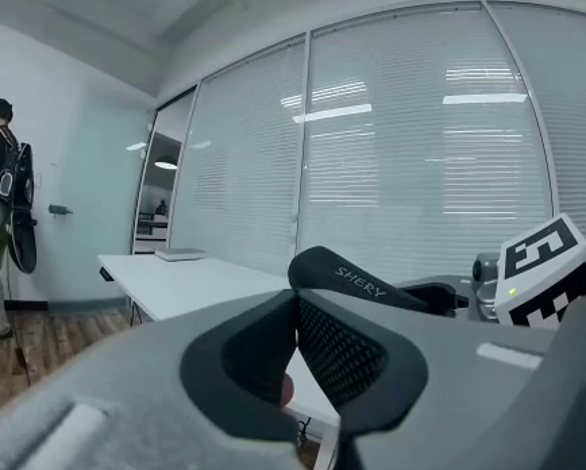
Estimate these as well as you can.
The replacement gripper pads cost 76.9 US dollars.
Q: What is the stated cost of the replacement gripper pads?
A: 76.9 US dollars
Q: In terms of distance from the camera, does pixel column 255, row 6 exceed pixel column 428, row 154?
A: Yes
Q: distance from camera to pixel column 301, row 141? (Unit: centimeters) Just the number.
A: 96.3
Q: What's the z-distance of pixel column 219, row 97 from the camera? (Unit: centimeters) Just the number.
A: 132.2
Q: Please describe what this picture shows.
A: The picture shows a wide-angle view from a gripper in an office-like room, with a white table, glass partitions with blinds, an open doorway and a wooden floor.
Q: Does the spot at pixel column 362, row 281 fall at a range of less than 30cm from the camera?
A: Yes
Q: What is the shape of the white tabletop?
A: Flat and rectangular
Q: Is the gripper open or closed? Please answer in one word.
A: Closed
